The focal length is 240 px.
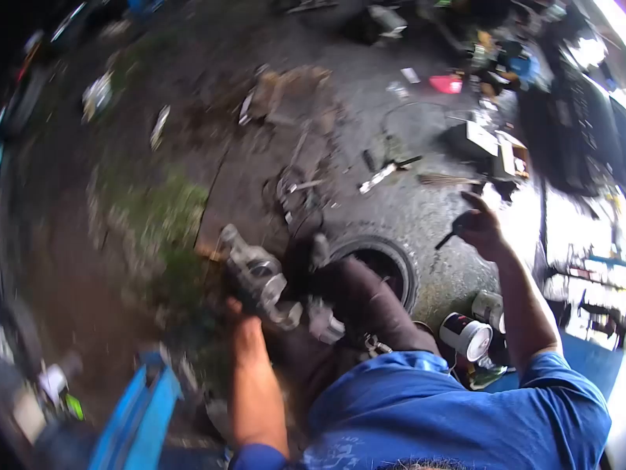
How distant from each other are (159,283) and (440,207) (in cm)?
199.2

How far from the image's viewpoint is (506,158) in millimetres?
1509

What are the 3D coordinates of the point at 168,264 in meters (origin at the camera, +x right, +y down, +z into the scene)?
(-0.889, 0.166, 1.281)

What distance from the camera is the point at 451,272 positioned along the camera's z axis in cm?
167.5

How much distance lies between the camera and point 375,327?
514mm

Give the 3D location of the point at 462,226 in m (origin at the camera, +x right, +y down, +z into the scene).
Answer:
(0.270, -0.019, 0.378)

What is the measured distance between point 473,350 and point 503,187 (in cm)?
152.5

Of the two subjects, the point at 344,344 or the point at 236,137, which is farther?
the point at 236,137

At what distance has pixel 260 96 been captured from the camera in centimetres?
127.5

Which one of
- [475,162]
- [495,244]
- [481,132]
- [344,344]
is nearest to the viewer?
[495,244]

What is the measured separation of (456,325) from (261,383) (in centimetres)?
183.4

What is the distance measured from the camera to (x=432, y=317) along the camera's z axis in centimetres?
171.7

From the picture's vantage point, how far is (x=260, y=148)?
4.320ft

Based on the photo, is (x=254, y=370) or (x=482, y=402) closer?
(x=482, y=402)

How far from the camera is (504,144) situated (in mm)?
1480

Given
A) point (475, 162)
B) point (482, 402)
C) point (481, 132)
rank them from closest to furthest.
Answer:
point (482, 402), point (481, 132), point (475, 162)

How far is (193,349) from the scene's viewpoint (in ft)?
4.389

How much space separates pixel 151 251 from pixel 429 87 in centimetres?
231.8

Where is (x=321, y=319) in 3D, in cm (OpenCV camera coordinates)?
(3.1, 35.0, 95.7)

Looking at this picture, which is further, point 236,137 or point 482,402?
point 236,137

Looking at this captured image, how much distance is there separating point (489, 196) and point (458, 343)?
124.4 cm

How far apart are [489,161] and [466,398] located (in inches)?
80.74

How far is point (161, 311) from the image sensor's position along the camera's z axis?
4.138ft
